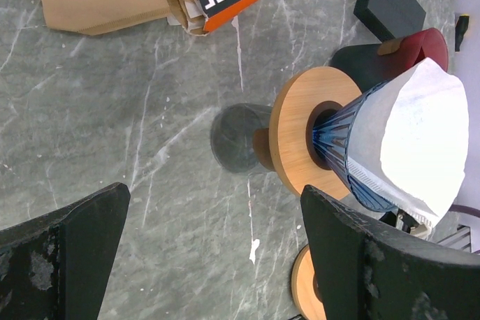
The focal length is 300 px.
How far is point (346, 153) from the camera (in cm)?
19.7
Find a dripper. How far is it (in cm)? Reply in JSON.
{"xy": [339, 149], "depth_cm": 20.8}
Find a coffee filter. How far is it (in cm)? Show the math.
Position in the image: (423, 135)
Opposite edges: (379, 195), (457, 78)
Size in the image = √((457 − 379)² + (195 − 78)²) = 141 px
Actual size ≈ 9.0 cm
Distance from the camera = focal length × actual size ÷ size in the image = 300 × 9.0 ÷ 141 = 19.1 cm
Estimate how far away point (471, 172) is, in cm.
73.0
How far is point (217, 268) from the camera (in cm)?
37.6
